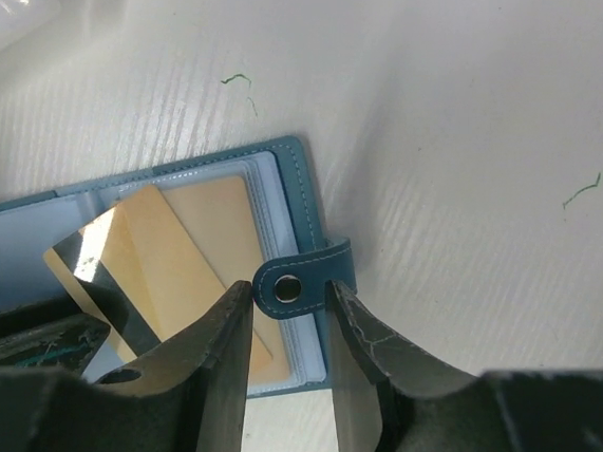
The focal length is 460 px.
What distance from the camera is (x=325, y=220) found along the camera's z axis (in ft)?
0.59

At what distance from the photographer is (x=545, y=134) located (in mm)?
168

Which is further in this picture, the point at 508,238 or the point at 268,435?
the point at 268,435

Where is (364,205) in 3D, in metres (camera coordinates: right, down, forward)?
(0.024, -0.008, 0.178)

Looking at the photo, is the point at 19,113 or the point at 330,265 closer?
the point at 330,265

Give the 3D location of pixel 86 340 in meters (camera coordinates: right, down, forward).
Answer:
(-0.080, 0.043, 0.166)

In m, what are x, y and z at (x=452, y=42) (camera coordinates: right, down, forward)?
(0.053, -0.065, 0.163)

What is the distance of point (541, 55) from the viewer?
0.16 m

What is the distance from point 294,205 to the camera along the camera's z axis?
177 millimetres

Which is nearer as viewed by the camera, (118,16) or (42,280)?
(118,16)

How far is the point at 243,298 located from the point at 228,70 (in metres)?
0.09

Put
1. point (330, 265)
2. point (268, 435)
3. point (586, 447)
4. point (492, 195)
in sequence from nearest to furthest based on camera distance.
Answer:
point (586, 447) → point (330, 265) → point (492, 195) → point (268, 435)

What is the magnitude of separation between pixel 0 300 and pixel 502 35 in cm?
22.6

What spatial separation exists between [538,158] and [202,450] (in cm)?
15.6

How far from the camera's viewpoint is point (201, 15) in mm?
166

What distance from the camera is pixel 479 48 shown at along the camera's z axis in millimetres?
163

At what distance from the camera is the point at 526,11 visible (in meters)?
0.16

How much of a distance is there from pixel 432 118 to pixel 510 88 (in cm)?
2.9

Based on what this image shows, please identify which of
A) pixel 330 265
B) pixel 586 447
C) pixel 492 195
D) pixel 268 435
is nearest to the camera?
pixel 586 447

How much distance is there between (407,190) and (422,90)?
0.04 meters

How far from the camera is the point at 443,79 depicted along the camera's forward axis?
16.6cm

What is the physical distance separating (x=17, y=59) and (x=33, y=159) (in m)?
0.04

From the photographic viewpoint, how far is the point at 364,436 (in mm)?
72
